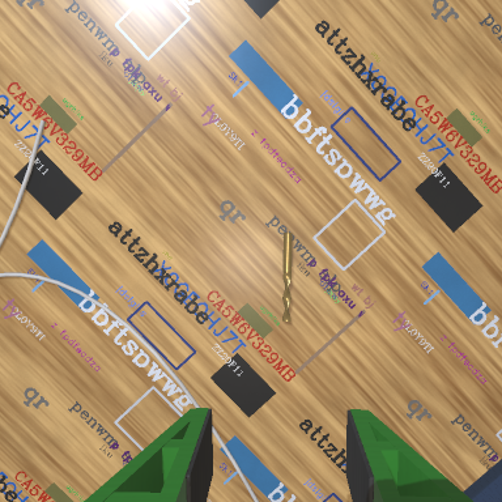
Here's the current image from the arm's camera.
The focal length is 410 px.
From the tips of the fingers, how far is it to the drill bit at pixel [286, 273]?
216 millimetres

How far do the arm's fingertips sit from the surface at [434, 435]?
284 millimetres

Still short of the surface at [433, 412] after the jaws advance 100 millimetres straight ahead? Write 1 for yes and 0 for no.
1

